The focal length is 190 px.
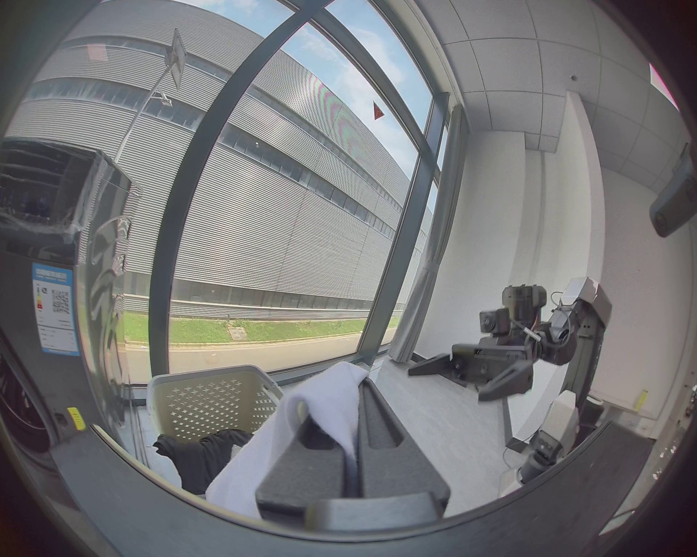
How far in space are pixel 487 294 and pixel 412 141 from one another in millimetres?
1469

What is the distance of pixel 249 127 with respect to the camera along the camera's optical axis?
1.832 feet

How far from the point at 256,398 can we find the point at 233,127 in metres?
0.986

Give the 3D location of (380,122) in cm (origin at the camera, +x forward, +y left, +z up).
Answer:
(100.3, -21.6, 100.3)

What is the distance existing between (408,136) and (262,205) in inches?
48.70

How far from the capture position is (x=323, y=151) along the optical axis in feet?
2.687

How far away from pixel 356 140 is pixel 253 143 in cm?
59.0

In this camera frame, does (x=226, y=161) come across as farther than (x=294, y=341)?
No

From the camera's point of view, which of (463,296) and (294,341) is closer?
(294,341)

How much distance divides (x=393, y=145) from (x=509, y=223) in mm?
1289

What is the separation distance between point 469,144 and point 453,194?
87.4 centimetres

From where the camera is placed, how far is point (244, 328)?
79.6 centimetres

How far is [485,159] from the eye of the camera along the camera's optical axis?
1.529 meters

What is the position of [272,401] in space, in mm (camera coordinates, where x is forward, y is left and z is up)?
(514, 235, -394)

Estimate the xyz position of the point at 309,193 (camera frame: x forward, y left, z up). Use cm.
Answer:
(84.5, 17.9, 40.1)

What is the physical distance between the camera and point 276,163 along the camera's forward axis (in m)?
0.688

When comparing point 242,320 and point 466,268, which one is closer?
point 242,320

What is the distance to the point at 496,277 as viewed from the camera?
145.6 cm

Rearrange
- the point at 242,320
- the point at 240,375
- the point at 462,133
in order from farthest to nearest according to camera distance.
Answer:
the point at 462,133
the point at 242,320
the point at 240,375

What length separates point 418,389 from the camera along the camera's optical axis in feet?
4.325

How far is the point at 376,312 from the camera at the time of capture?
1.465 metres

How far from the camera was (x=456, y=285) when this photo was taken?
1.659 m

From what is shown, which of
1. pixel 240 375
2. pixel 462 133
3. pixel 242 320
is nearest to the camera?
pixel 240 375
